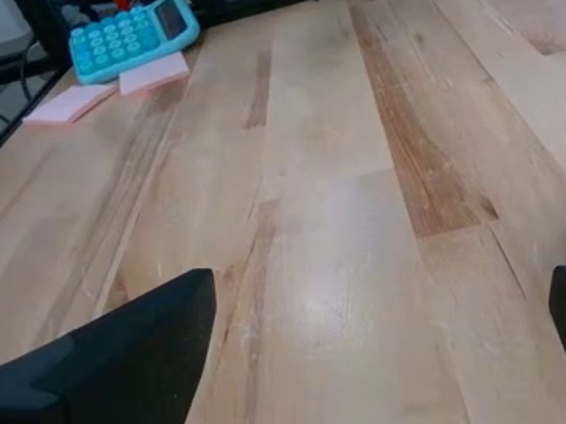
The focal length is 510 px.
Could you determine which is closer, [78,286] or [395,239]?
[395,239]

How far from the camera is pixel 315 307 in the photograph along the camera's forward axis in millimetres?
263

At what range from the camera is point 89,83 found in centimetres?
65.7

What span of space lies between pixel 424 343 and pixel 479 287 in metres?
0.04

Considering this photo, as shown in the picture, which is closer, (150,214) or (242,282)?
(242,282)

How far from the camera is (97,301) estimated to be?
323 mm

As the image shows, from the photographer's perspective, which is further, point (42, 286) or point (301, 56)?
point (301, 56)

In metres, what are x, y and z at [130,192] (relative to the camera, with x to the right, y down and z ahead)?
(-0.118, -0.015, 0.417)

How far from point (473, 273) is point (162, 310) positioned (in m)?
0.20

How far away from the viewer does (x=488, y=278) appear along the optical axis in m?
0.24

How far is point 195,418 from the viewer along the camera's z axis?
0.24m

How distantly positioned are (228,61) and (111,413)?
0.56 m

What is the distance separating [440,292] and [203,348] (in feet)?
0.55

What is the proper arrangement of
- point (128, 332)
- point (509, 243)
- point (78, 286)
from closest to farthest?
point (128, 332), point (509, 243), point (78, 286)

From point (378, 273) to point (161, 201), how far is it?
7.58 inches

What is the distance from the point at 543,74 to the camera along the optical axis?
1.202ft

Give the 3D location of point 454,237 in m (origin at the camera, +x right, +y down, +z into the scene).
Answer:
(0.094, 0.014, 0.268)

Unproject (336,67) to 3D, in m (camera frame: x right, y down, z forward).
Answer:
(0.053, -0.141, 0.491)

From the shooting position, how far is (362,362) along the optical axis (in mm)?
228

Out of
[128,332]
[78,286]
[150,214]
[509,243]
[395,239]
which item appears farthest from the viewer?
[150,214]

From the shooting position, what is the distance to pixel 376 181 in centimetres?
32.8

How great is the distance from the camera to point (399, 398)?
0.21 meters
